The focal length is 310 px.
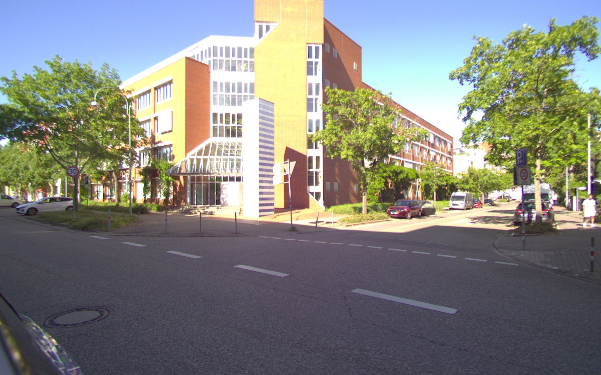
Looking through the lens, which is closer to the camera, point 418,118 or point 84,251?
point 84,251

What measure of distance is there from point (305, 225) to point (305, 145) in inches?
473

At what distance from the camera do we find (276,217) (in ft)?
72.6

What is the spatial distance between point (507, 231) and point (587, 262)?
29.4ft

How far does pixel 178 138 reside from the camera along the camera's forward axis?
104 feet

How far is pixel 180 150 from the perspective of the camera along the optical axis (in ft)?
104

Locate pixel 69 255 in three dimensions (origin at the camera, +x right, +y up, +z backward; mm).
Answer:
(-5932, -1762, -8182)

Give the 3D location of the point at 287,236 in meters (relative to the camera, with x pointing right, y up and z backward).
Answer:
(-0.36, -2.13, -13.62)

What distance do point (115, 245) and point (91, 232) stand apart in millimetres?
4885

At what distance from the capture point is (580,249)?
905cm

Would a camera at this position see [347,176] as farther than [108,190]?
No

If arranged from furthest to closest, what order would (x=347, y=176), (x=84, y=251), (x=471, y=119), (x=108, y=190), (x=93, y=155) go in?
(x=108, y=190) > (x=347, y=176) > (x=93, y=155) > (x=471, y=119) > (x=84, y=251)

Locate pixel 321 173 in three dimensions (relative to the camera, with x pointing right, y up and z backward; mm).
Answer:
(2365, 1117, -28640)

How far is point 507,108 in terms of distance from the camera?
15.1m

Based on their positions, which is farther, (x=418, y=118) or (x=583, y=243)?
(x=418, y=118)

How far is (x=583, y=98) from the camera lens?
1299 cm

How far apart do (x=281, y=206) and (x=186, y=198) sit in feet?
33.0

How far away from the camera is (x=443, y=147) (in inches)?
2725

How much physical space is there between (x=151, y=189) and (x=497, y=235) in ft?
108

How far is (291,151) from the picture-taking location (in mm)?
28310

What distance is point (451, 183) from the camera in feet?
201

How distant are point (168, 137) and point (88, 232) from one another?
20757 millimetres

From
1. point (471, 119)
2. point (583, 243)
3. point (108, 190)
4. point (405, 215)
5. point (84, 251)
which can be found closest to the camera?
point (84, 251)
